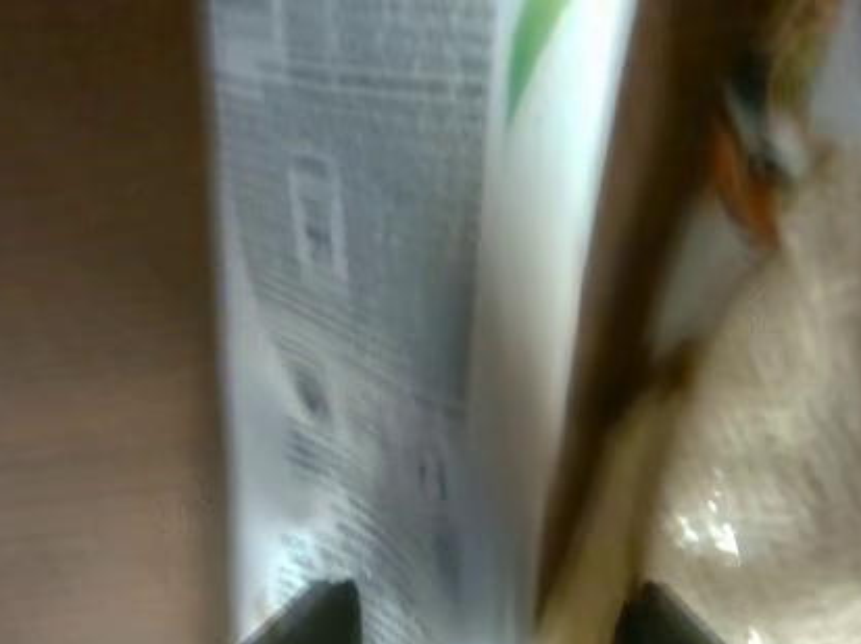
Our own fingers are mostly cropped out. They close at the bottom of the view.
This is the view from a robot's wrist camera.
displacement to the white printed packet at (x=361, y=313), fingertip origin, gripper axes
2 cm left, 3 cm up, 4 cm forward

